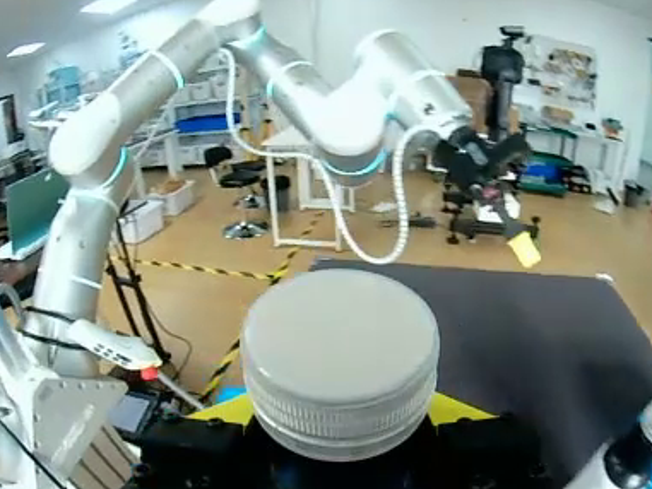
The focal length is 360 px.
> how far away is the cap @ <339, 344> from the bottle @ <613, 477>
Roughly 29.7 centimeters.
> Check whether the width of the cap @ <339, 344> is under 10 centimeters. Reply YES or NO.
YES.
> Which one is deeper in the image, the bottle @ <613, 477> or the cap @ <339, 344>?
The bottle.
